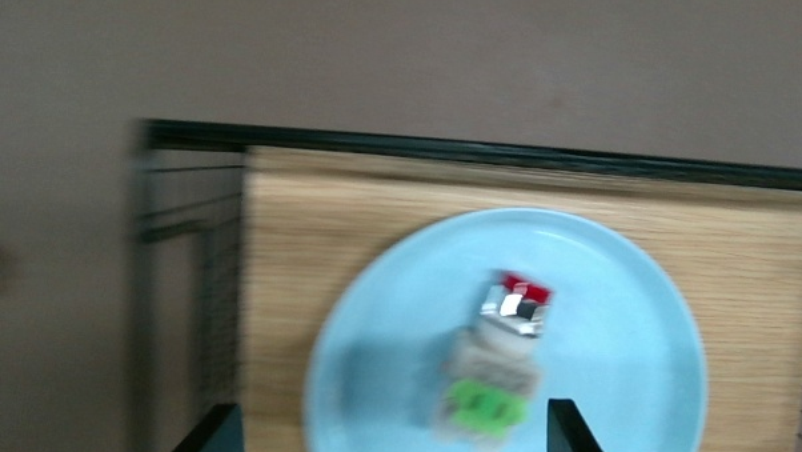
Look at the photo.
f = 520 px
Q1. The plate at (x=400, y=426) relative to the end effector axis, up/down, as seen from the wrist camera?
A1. Shift 5.3 centimetres down to line up.

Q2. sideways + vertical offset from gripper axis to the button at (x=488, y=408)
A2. Move 3.9 centimetres to the right and 4.0 centimetres down.

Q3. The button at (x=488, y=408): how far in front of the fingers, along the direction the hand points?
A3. Looks like 8.9 centimetres.

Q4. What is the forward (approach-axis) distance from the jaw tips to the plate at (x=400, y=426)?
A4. About 9.5 centimetres along the axis.

